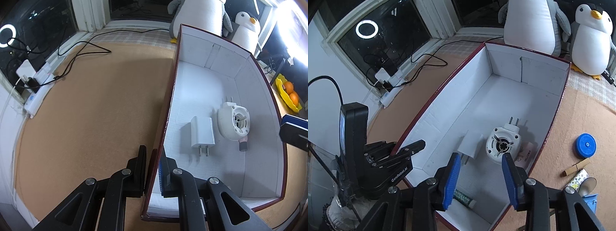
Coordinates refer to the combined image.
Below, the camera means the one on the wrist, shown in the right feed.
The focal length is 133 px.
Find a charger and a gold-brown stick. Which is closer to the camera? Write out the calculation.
Charger: at (468, 147), depth ≈ 24.0 cm
Gold-brown stick: at (576, 167), depth ≈ 18.5 cm
Depths: 18.5 < 24.0
Closer to the camera: gold-brown stick
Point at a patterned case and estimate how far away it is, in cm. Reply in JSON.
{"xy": [578, 180], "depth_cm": 17.4}
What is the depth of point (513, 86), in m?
0.31
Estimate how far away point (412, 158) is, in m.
0.23
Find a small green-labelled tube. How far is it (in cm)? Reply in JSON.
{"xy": [463, 199], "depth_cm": 20.8}
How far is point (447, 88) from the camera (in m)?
0.23
